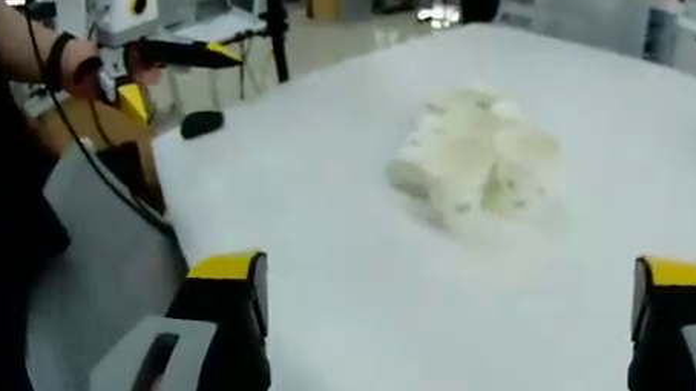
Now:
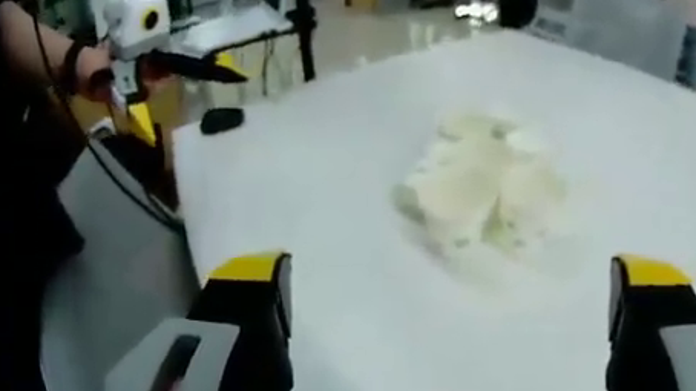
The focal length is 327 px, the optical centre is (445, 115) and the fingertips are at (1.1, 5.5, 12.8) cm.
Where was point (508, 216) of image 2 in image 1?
[507, 176]
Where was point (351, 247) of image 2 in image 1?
[350, 226]
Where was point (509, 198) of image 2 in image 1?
[507, 157]
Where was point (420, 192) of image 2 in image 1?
[418, 161]
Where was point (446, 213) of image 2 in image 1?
[445, 178]
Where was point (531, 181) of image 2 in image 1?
[524, 142]
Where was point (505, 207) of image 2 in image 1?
[503, 167]
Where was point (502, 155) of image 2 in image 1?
[491, 122]
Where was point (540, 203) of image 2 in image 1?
[536, 163]
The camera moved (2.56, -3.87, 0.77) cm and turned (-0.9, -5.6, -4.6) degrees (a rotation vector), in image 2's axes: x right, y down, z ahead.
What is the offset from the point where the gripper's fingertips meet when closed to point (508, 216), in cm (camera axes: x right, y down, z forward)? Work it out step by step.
Match in image 1: (507, 176)
Lens distortion: too large to triangulate
Estimated depth: about 29.9 cm
Right of the camera: about 6.0 cm
Down from the camera: about 9.8 cm
From the fingertips = (right, down, depth) - fingertips = (6.0, 9.8, 29.9) - (1.1, 5.5, 12.8) = (4.9, 4.3, 17.1) cm
Would closing now pinch that exact spot? no
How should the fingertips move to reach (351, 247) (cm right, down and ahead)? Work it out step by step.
Match in image 1: (350, 226)
Lens distortion: too large to triangulate
Estimated depth: about 33.4 cm
Right of the camera: about -10.6 cm
Down from the camera: about 14.8 cm
From the fingertips = (right, down, depth) - fingertips = (-10.6, 14.8, 33.4) - (1.1, 5.5, 12.8) = (-11.7, 9.3, 20.6) cm
Would closing now pinch that exact spot? no
